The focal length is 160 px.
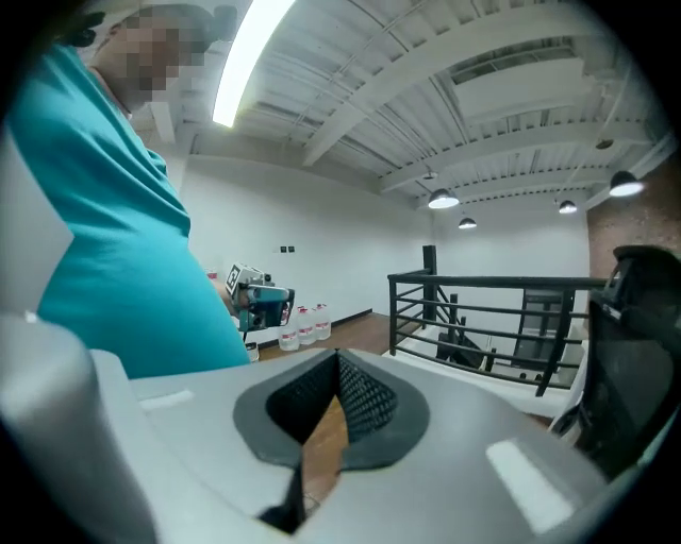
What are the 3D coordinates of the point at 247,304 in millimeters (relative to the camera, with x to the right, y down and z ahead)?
(-211, 82, 332)

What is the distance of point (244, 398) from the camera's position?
0.158ft

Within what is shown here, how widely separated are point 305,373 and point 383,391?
4.0 cm

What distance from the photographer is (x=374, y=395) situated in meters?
0.07

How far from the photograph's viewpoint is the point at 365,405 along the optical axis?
7.1 centimetres

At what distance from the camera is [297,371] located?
0.244 ft

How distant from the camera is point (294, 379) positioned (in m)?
0.07

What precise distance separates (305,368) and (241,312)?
0.34 m

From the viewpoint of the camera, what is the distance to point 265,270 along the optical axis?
2.02 metres

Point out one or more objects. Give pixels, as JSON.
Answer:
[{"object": "chair", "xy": [638, 350]}]

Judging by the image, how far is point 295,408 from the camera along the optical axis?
65 mm

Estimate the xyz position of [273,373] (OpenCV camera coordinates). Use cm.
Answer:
(-3.3, 5.3, 6.9)

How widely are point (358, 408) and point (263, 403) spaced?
5.7 cm

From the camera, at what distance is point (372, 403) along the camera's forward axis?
0.221 ft

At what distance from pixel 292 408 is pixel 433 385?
0.07m
